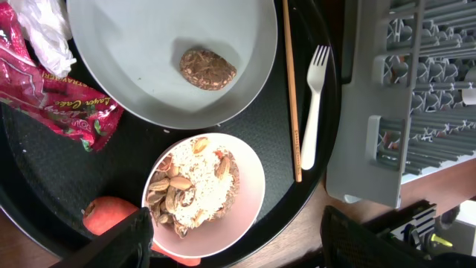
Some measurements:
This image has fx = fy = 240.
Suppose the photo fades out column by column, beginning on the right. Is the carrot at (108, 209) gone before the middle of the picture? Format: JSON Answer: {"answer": "no"}
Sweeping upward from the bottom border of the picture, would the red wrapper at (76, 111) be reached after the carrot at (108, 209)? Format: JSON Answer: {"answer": "yes"}
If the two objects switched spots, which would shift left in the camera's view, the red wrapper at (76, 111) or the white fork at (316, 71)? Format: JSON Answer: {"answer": "the white fork"}
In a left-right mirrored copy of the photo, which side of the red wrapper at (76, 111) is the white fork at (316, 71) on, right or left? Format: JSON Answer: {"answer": "left"}
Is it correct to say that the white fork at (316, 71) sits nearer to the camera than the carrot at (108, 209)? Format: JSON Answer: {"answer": "no"}
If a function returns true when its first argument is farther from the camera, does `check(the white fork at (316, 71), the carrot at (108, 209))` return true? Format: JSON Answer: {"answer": "yes"}
